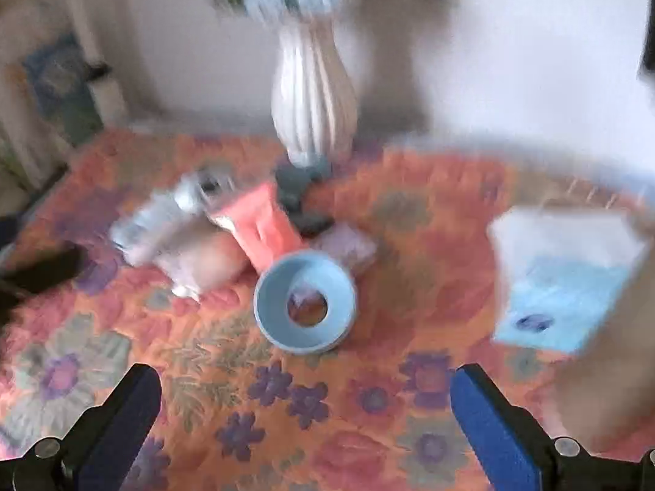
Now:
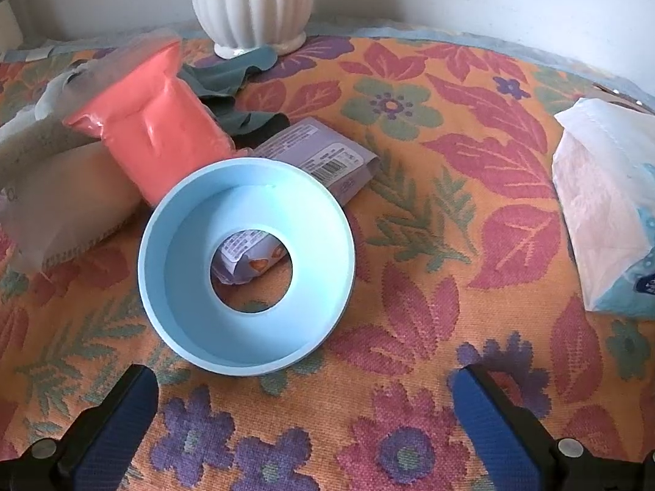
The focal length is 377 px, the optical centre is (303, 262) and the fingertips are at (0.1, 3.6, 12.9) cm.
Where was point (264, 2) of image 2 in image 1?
[322, 123]
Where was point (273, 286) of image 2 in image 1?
[317, 314]
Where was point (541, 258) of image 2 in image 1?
[472, 309]
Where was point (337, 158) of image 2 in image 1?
[358, 249]
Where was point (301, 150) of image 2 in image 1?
[339, 242]
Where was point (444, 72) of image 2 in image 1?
[443, 181]
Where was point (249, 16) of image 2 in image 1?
[311, 131]
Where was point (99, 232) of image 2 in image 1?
[221, 279]
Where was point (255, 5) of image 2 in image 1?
[316, 124]
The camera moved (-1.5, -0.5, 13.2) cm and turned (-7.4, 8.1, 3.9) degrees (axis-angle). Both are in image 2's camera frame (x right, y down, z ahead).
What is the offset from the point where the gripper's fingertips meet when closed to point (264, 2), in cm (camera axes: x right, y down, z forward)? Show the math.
Match in image 1: (322, 123)
Lens distortion: too large to triangulate
Depth by eye ≈ 20.7 cm
Right of the camera ≈ -2.6 cm
Down from the camera ≈ -17.4 cm
From the fingertips = (right, down, depth) − fingertips = (-2.6, -17.4, 20.7) − (0.1, 3.6, 12.9) = (-2.7, -21.0, 7.8) cm
Is that point where the fingertips would close? no
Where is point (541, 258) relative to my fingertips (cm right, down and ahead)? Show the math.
Match in image 1: (472, 309)
Lens distortion: too large to triangulate
Depth by eye ≈ 13.8 cm
Right of the camera ≈ 10.2 cm
Down from the camera ≈ -0.2 cm
From the fingertips = (right, down, depth) − fingertips = (10.2, -0.2, 13.8) − (0.1, 3.6, 12.9) = (10.1, -3.8, 0.9) cm
Is that point where the fingertips would close? no
